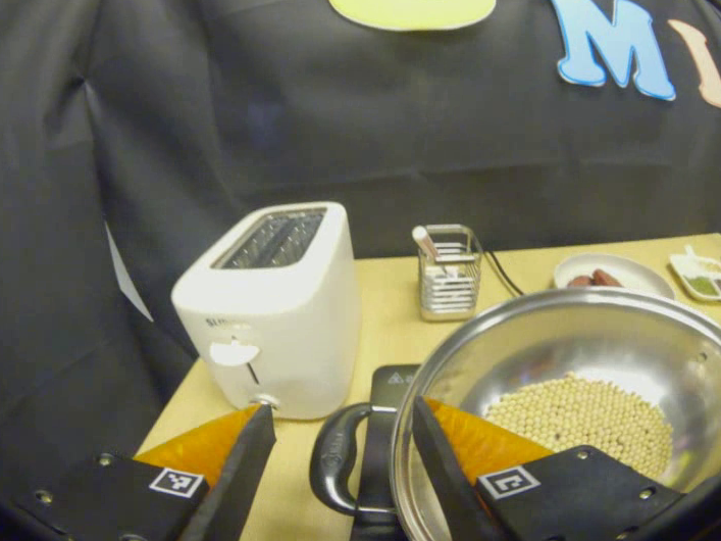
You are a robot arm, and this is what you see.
sensor-to-spot at (179, 125) distance - 48cm.
the spot at (291, 144) camera depth - 51cm.
the spot at (273, 371)/the spot at (152, 142) closer to camera - The spot at (273, 371).
depth offset the spot at (242, 21) relative to the spot at (562, 320) - 16cm.
dist the spot at (273, 371) to the spot at (562, 320) - 23cm.
